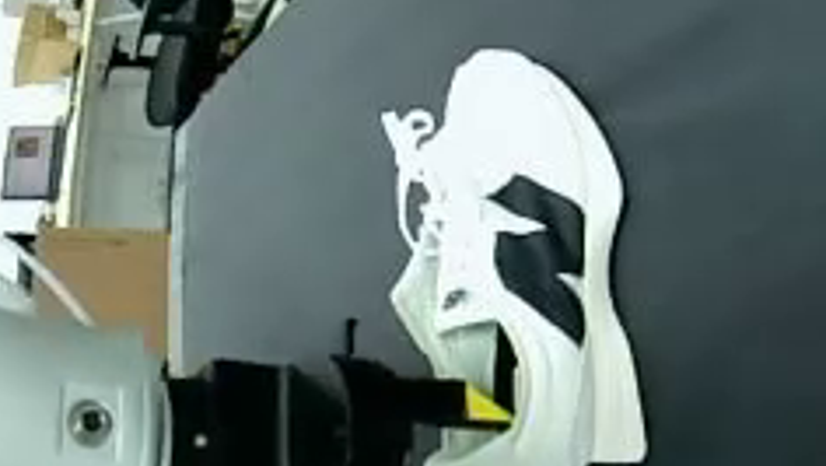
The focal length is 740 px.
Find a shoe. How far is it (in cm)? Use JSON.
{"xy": [502, 299], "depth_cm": 38.7}
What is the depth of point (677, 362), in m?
0.389
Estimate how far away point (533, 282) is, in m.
0.393
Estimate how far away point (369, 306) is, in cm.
66.7
